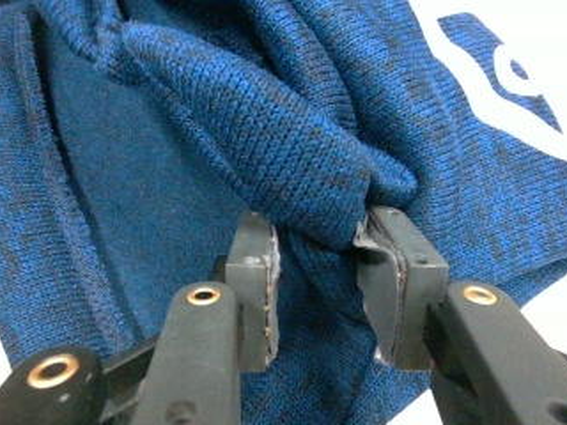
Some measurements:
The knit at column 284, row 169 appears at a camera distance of 8.2 centimeters.
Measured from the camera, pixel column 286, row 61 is 9.2 centimeters away.
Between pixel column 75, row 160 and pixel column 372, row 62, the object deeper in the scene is pixel column 75, row 160.
